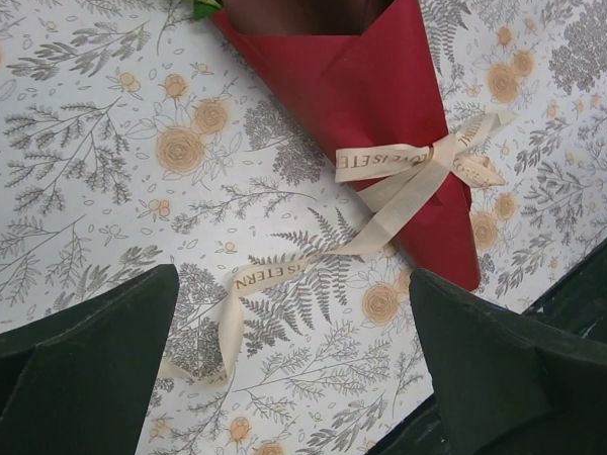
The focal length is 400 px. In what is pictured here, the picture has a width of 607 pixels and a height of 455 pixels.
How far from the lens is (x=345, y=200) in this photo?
0.38 m

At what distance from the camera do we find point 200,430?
335 millimetres

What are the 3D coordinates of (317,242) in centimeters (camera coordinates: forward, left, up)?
(37.4, -1.3, -1.4)

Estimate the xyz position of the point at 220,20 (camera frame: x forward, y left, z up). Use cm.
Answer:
(32.5, 6.9, 17.2)

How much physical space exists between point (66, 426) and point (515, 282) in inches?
18.49

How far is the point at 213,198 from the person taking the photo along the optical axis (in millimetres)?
344

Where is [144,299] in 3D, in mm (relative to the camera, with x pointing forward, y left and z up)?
(117, 48, -22)

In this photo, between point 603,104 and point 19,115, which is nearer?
point 19,115

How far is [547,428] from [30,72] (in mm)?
379

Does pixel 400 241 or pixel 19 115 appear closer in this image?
pixel 19 115

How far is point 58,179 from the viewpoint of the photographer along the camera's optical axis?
30.6 cm

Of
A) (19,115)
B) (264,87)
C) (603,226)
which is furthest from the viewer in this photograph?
(603,226)

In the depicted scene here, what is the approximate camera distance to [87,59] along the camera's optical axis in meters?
0.32

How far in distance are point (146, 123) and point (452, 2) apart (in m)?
0.35

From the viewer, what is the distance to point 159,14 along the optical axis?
0.33 metres

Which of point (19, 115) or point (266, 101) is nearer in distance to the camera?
point (19, 115)

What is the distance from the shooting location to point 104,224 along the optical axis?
12.40 inches

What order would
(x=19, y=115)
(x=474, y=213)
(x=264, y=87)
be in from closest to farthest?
(x=19, y=115) < (x=264, y=87) < (x=474, y=213)

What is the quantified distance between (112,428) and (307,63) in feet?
0.90

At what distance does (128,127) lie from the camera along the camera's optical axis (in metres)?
0.32

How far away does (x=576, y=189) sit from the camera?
48.4cm

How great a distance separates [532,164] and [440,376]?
0.43m

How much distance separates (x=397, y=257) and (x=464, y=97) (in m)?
0.19
